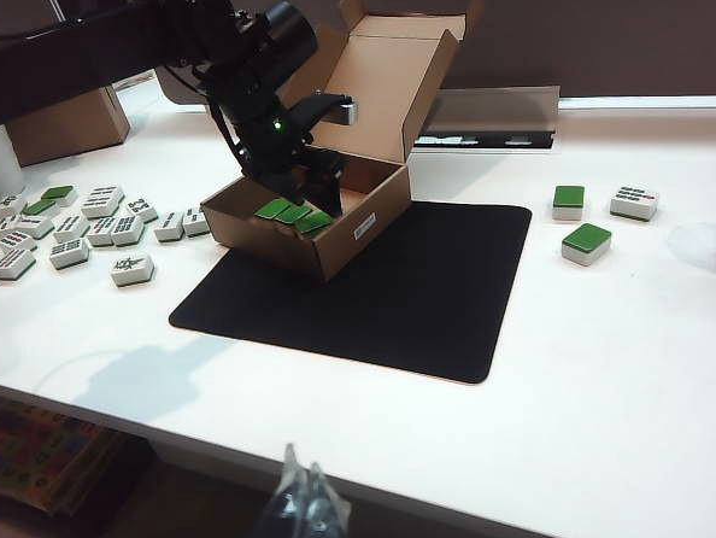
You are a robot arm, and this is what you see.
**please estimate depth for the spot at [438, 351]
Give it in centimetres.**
52.4

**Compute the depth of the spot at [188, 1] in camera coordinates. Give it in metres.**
0.452

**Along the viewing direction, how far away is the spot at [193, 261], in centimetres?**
71.9

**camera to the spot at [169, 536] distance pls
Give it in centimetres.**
122.7

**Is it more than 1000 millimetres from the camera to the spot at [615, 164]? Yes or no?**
no

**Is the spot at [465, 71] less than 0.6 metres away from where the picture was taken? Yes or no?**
no

